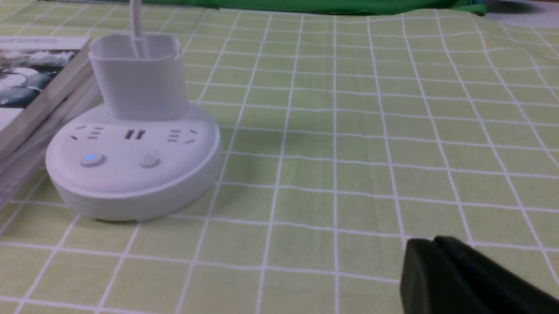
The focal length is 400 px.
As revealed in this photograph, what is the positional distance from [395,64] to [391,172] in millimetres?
202

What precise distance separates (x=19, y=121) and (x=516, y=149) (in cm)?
43.7

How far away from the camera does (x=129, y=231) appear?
0.944ft

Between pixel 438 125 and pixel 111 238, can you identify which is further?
pixel 438 125

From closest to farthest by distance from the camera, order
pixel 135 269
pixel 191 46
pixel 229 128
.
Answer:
pixel 135 269
pixel 229 128
pixel 191 46

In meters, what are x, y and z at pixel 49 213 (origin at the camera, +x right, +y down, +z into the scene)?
(-0.179, 0.037, 0.299)

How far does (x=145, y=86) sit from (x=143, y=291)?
0.518 ft

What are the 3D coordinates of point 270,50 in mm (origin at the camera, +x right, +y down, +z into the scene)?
(-23, -148, 515)

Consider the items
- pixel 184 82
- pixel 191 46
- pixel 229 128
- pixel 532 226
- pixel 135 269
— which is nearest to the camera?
pixel 135 269

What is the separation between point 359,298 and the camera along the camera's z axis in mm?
251

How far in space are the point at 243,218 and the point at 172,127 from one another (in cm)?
10.2

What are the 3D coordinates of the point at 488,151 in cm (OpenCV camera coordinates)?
(18.4, -1.1, 36.4)

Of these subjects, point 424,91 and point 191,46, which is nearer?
point 424,91

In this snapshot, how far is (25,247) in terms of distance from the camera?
0.904 feet

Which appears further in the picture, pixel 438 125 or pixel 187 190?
pixel 438 125

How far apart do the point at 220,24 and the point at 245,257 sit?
1.358ft

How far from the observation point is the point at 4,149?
1.040 ft

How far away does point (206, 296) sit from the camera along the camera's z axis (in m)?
0.250

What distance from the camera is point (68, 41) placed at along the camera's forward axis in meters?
0.426

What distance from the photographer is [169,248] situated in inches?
10.92

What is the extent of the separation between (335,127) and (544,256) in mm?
201

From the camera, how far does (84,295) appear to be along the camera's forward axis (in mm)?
249

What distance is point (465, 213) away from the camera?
1.006ft
